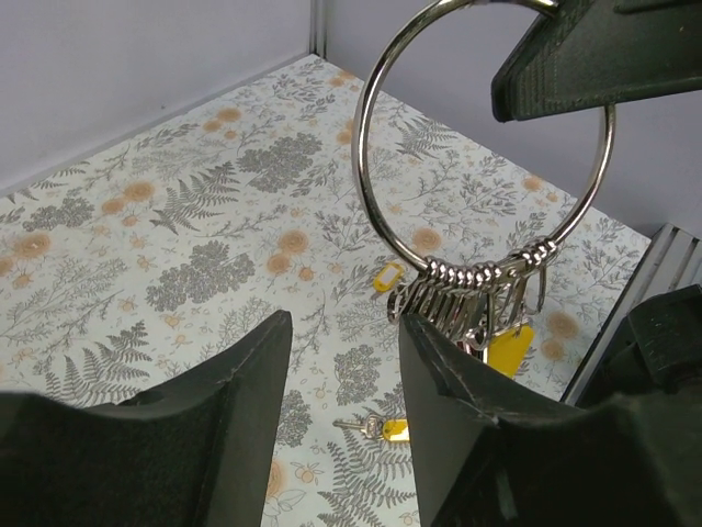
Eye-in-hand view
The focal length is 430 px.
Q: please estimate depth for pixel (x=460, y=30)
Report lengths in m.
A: approximately 0.693m
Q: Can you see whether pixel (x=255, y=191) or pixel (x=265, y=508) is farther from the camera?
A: pixel (x=255, y=191)
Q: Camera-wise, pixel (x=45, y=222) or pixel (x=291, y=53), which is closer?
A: pixel (x=45, y=222)
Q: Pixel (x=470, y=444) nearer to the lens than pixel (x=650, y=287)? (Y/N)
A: Y
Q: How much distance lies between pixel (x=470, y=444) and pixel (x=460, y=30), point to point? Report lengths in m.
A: approximately 0.772m
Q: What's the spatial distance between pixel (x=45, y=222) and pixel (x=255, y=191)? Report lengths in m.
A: approximately 0.274m
